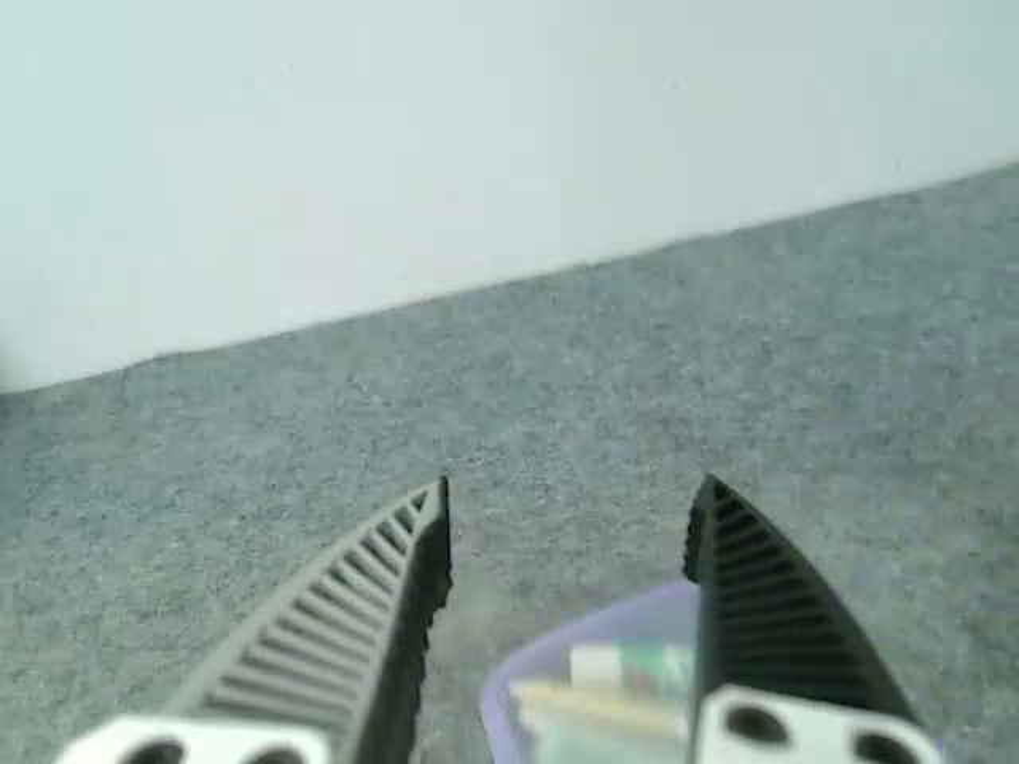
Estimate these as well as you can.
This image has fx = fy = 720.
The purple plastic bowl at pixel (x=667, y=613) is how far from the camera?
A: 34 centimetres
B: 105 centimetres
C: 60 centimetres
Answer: A
